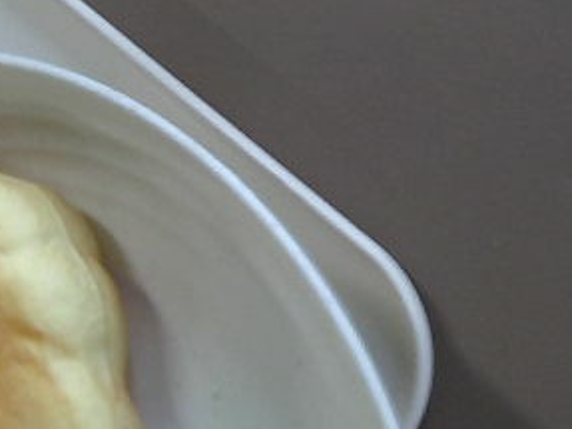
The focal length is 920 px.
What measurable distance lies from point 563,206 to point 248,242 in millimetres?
84

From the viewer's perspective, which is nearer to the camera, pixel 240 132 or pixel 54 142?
pixel 54 142

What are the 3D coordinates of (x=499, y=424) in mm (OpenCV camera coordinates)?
(52, 51, 228)

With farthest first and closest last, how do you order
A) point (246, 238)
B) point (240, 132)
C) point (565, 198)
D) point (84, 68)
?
point (84, 68) → point (240, 132) → point (565, 198) → point (246, 238)

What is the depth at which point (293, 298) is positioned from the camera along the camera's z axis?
175mm

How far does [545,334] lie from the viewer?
0.221m

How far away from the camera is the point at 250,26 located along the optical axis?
255 mm

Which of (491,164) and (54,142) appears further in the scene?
(491,164)

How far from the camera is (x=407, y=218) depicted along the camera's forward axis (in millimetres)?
236

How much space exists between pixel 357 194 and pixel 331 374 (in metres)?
0.076

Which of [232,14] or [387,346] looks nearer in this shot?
[387,346]

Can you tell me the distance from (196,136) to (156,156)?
0.261ft

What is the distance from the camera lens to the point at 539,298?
22.1 centimetres

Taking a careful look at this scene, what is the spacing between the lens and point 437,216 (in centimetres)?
23.2

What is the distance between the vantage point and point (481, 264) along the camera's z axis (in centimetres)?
22.7

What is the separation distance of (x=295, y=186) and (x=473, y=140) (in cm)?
4.9

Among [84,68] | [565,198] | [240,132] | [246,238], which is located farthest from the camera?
[84,68]

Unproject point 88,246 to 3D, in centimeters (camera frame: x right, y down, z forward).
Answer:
(-4.1, 0.6, 19.9)

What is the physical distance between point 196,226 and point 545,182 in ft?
0.288

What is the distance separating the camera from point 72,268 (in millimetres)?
192

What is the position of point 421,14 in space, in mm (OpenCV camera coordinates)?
(35, -51, 232)

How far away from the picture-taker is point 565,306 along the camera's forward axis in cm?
21.9

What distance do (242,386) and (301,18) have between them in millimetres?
105
